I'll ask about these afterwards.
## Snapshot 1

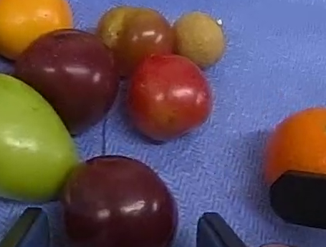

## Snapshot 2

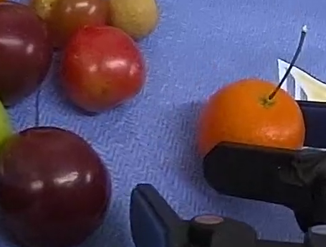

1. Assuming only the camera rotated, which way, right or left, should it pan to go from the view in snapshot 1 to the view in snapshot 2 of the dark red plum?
right
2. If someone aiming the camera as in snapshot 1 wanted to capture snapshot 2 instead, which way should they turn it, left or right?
right
